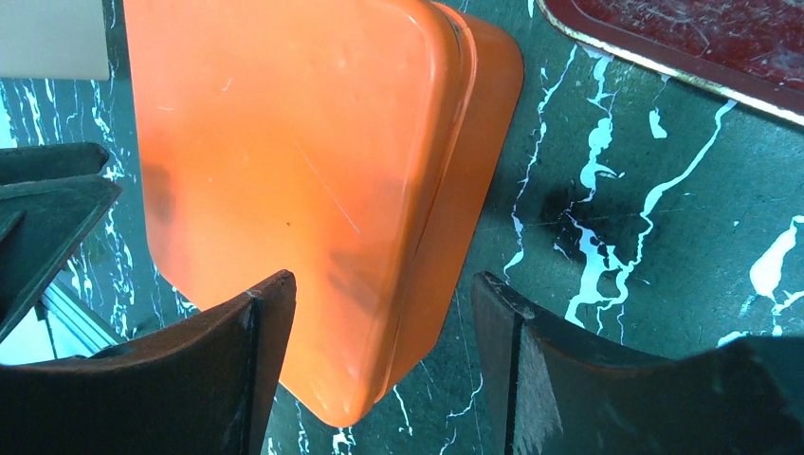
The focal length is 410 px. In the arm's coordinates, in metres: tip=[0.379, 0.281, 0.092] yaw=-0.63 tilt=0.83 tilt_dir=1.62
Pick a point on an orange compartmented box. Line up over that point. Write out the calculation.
Orange compartmented box: at (325, 106)
Going straight down, the gripper lands at: (386, 277)
Error right in the image ≈ -0.024 m
Error up in the image ≈ 0.062 m
Image right, in the arm's axes = (cos(yaw), sin(yaw)) = (cos(-0.63), sin(-0.63)) = (0.808, -0.589)
Image up, in the arm's axes = (-sin(yaw), cos(yaw)) = (0.589, 0.808)
Move = error right × image right + error up × image up = -0.024 × (0.808, -0.589) + 0.062 × (0.589, 0.808) = (0.017, 0.064) m
Target = tip + move = (0.379, 0.281) + (0.017, 0.064) = (0.396, 0.345) m
Distance to move = √(0.017² + 0.064²) = 0.066 m
Lined up before the move (within 0.02 m)? 0.066 ≥ 0.02, so no
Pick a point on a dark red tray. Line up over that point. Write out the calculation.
Dark red tray: at (724, 45)
Going straight down, the gripper lands at: (386, 277)
Error right in the image ≈ 0.092 m
Error up in the image ≈ 0.081 m
Image right, in the arm's axes = (cos(yaw), sin(yaw)) = (cos(-0.63), sin(-0.63)) = (0.808, -0.589)
Image up, in the arm's axes = (-sin(yaw), cos(yaw)) = (0.589, 0.808)
Move = error right × image right + error up × image up = 0.092 × (0.808, -0.589) + 0.081 × (0.589, 0.808) = (0.122, 0.011) m
Target = tip + move = (0.379, 0.281) + (0.122, 0.011) = (0.501, 0.292) m
Distance to move = √(0.122² + 0.011²) = 0.122 m
Lined up before the move (within 0.02 m)? 0.122 ≥ 0.02, so no
